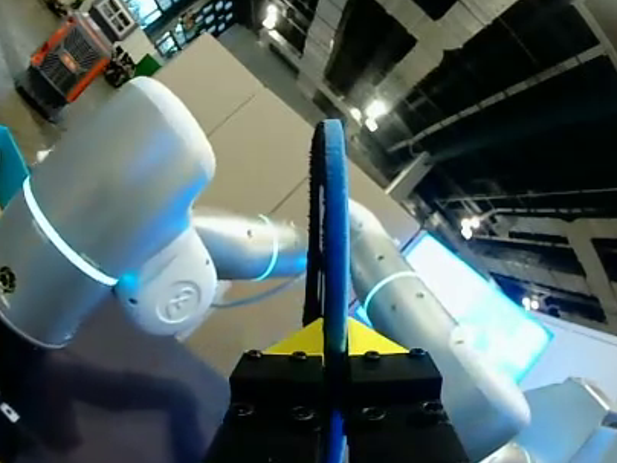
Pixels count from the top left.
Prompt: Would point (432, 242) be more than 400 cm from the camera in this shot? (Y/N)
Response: N.

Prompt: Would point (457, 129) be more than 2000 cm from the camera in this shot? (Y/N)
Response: N.

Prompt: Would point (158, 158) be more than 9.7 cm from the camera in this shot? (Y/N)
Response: Y.

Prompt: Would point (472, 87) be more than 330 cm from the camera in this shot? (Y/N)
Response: Y.

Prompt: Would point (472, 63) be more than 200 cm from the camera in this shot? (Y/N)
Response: Y.

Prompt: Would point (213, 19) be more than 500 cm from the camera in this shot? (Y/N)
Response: Y.

